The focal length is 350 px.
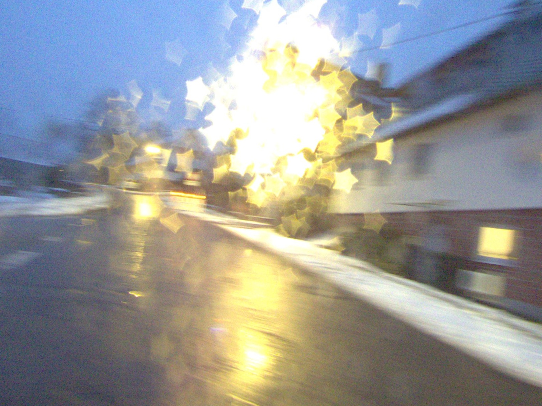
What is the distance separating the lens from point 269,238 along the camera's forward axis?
14.7m

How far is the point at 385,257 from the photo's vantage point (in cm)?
1070

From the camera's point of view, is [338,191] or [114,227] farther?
[338,191]

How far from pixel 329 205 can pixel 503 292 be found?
8112 mm

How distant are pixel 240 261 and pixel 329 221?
7839 millimetres

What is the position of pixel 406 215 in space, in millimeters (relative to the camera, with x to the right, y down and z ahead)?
(4436, 404, 11858)

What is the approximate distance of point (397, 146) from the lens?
12873 millimetres

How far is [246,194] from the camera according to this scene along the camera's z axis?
2538cm

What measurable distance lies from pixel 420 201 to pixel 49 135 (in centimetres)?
4850

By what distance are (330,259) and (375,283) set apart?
2855 millimetres

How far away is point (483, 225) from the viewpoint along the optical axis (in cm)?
895

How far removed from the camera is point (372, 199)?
14.0 metres

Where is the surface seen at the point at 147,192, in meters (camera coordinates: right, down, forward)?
(-17.98, -1.40, 50.57)

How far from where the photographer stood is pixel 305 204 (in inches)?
645

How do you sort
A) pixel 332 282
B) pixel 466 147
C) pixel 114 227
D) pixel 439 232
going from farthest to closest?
pixel 114 227
pixel 439 232
pixel 466 147
pixel 332 282

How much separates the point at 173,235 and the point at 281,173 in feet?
37.9

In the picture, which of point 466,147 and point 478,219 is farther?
point 466,147

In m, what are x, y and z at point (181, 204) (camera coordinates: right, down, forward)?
(-6.68, 0.07, 26.07)

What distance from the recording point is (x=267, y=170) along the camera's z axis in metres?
26.1

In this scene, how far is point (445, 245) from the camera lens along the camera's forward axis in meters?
10.1

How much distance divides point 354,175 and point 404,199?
413 cm

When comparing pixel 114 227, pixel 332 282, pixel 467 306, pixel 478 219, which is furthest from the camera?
pixel 114 227

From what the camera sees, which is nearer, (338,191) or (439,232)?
(439,232)
